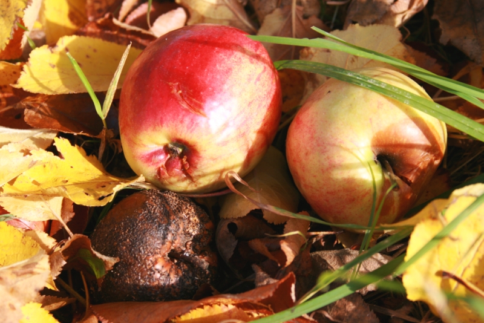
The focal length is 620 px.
how far apart the yellow leaf at (62, 71) and the fallen apple at (199, 107)
Give it in millimeters.
=> 84
need width of the fallen apple at (199, 107)
Give it in millimeters.
=> 68
From this vantage point, how far off is the yellow leaf at (62, 71)? Give it in millimeters.
=> 281
